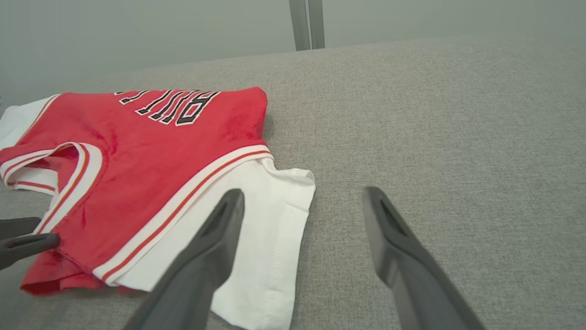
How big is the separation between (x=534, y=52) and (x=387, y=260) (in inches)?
16.57

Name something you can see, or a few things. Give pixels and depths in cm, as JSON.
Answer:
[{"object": "garment", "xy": [147, 155], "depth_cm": 26.7}]

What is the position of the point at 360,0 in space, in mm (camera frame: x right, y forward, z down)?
(154, 685, -373)

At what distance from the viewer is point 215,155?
0.252 m

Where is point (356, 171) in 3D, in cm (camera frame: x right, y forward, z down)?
(5.4, 25.3, 0.5)

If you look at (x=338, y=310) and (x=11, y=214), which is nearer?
(x=338, y=310)

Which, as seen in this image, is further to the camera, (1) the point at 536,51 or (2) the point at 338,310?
(1) the point at 536,51

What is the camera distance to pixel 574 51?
14.10 inches

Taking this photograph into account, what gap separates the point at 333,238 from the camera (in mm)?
214

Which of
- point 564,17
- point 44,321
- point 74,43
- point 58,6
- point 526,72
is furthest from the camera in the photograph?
point 74,43

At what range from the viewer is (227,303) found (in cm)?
18.2

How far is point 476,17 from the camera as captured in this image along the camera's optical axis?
0.679 metres

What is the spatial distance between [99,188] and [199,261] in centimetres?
21.7

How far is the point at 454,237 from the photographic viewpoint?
0.203m

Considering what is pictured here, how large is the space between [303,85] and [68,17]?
75.0 centimetres

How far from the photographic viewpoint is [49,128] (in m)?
0.328

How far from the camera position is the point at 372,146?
10.66 inches

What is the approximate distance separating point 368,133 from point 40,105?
40.1 cm
